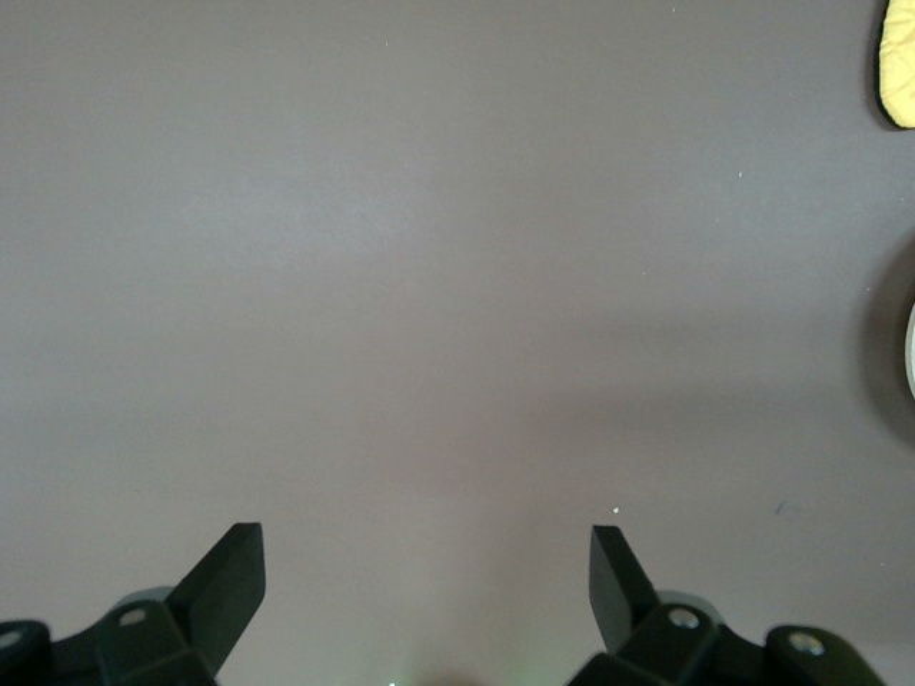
Is the shiny silver screw located at (x=802, y=642) positioned less than 20 cm from the arm's fingertips? True or false? Answer: True.
